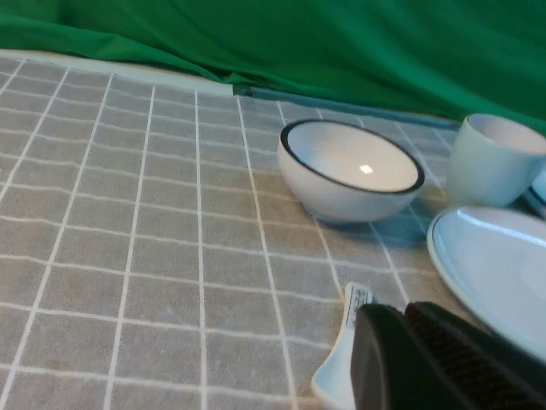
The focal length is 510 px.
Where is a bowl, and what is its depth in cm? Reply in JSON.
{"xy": [352, 174], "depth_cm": 43.7}
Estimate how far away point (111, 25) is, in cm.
61.0
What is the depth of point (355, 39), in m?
0.603
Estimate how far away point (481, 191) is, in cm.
44.4
